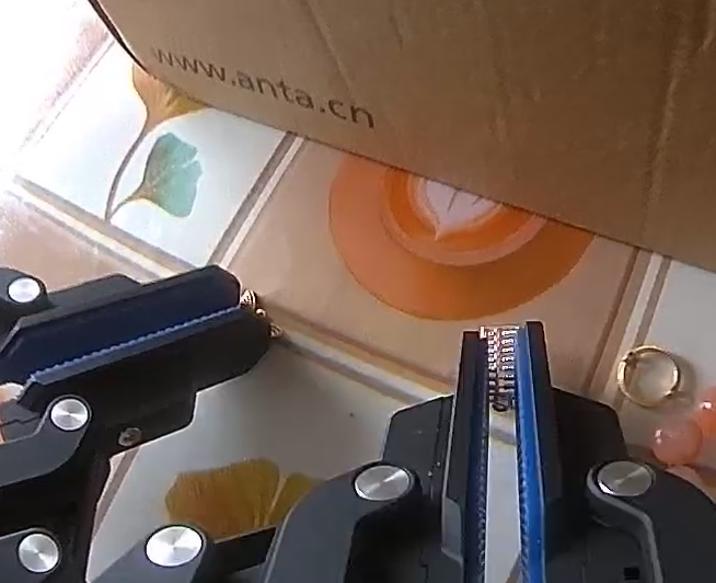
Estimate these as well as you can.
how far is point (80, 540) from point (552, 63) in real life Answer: 11.2 cm
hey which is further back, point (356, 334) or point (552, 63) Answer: point (356, 334)
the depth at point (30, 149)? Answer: 21.0 cm
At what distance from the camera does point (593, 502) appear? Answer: 7.7 cm
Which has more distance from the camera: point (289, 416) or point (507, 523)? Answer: point (289, 416)
